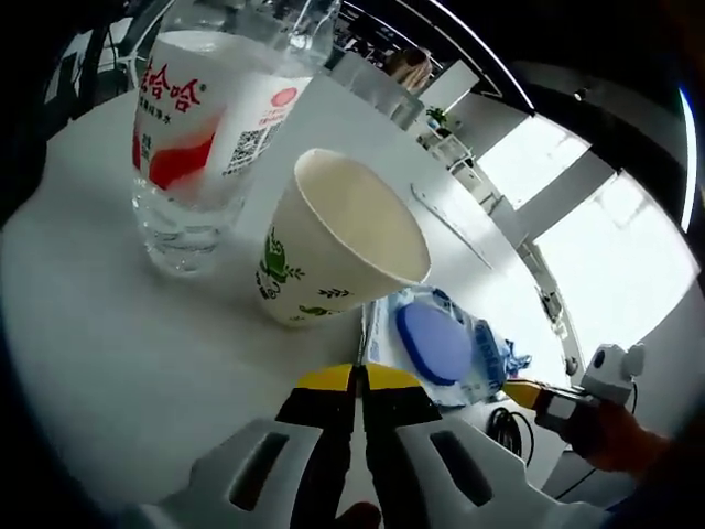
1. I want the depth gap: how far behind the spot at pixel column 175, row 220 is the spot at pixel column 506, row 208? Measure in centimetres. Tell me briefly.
Estimated 126 cm.
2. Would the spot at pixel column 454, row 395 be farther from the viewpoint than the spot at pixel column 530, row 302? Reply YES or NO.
NO
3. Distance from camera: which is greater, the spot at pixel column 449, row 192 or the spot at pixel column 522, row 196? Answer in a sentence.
The spot at pixel column 522, row 196 is farther.
